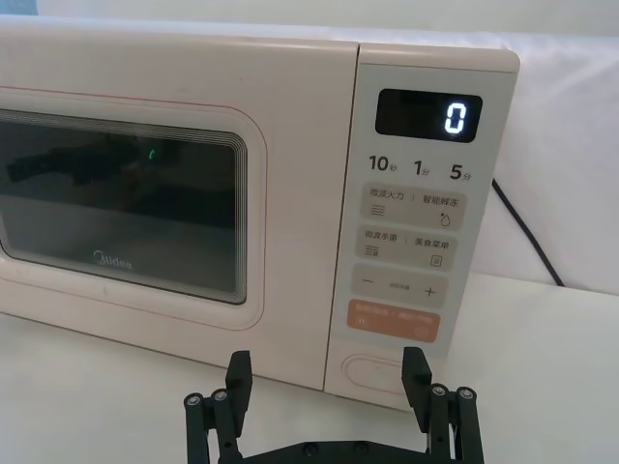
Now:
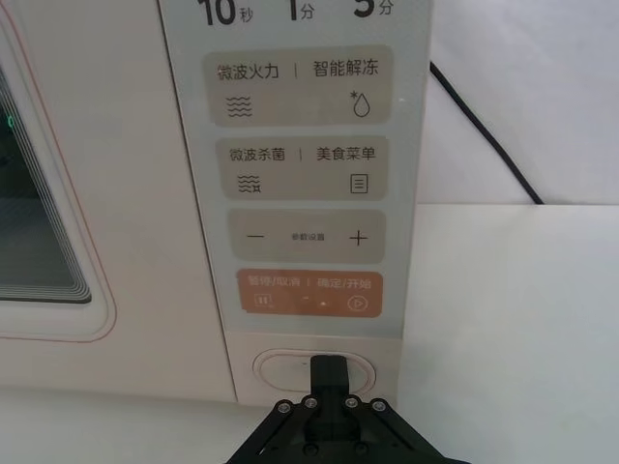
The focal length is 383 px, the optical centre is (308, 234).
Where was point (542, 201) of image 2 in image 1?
[563, 284]
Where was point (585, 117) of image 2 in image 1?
[605, 221]
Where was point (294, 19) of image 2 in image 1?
[418, 174]
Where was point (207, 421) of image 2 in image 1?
[297, 401]
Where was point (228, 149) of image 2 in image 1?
[365, 230]
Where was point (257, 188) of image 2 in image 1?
[376, 254]
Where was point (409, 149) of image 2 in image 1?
[468, 247]
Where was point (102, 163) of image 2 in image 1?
[287, 225]
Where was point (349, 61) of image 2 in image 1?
[443, 198]
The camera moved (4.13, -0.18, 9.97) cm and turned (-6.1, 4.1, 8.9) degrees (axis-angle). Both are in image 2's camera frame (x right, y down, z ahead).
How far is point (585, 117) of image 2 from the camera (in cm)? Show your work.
Match in image 1: (605, 221)
Lens distortion: small
Corrected for the turn = (605, 221) rotated by (6.1, -4.1, -8.9) degrees = (559, 139)
Parallax in x = 559 − 585 = -26 px
Pixels from centre = 559 − 308 = 251 px
Depth = (focal length × move right − pixels from centre × move ahead) / parallax = (383 × 4.13 − 251 × 9.97) / (-26) = (1581.79 − 2502.47) / (-26) = -920.68 / (-26) = 35.4 cm
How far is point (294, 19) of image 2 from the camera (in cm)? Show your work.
Match in image 1: (418, 174)
Lens distortion: small
Corrected for the turn = (418, 174) rotated by (6.1, -4.1, -8.9) degrees = (378, 118)
Parallax in y = 118 − 19 = 99 px
Pixels from centre = 118 − 234 = -116 px
Depth = (focal length × move down − pixels from centre × move ahead) / parallax = (383 × (-0.18) − (-116) × 9.97) / 99 = (-68.94 − (-1156.52)) / 99 = 1087.58 / 99 = 11.0 cm
